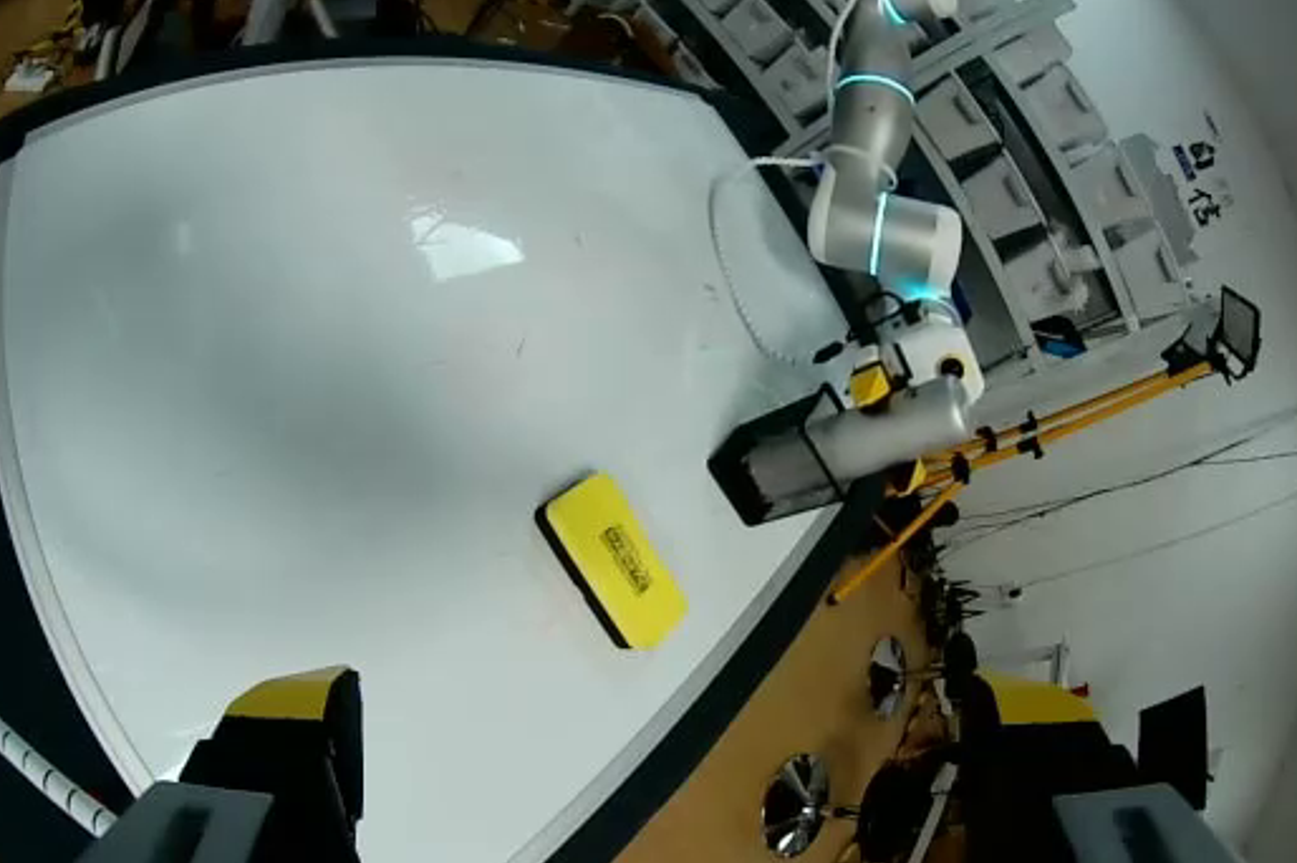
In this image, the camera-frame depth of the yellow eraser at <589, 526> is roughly 31.2 centimeters.
